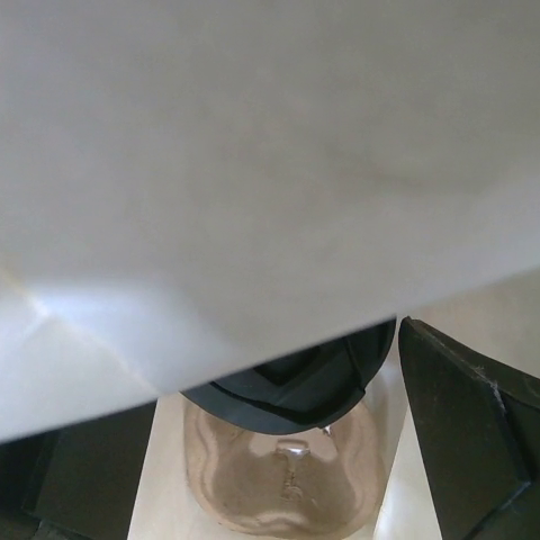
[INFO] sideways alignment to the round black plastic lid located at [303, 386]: 0.007 meters to the right
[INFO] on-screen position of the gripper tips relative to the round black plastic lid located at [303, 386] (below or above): above
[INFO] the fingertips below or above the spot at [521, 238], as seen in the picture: below
